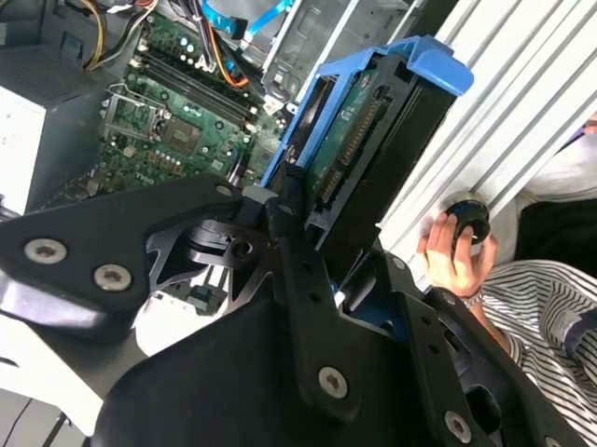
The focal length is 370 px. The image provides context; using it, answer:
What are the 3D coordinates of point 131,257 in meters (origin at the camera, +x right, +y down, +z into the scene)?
(-0.033, 0.007, 0.073)

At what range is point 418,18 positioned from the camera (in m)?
0.271

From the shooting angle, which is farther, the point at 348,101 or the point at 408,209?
the point at 408,209

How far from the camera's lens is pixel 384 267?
4.68 inches

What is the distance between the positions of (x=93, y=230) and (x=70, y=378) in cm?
2.8

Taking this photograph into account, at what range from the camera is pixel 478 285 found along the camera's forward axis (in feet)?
1.865

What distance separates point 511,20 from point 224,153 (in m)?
0.380

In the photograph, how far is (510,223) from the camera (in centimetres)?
79.1

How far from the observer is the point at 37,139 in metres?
0.344

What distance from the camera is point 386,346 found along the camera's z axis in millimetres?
86

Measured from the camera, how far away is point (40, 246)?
6.6cm

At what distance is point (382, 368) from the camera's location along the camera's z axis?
0.079m

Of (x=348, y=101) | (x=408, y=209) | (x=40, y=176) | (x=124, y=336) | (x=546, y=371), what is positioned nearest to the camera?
(x=124, y=336)

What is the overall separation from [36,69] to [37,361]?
0.424m

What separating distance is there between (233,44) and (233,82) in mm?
41

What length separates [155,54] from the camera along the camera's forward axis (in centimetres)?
41.7

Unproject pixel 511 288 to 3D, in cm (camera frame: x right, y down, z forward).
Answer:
(48.5, 15.0, 82.9)

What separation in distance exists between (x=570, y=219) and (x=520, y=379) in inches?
33.39

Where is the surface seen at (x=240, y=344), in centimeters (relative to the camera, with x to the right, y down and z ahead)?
(-1.1, 2.4, 7.1)

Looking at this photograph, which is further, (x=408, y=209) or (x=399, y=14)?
(x=408, y=209)

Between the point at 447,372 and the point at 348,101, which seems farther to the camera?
the point at 348,101

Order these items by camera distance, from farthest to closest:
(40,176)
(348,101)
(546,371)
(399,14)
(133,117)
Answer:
(546,371)
(133,117)
(399,14)
(40,176)
(348,101)

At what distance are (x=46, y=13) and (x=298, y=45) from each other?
296mm
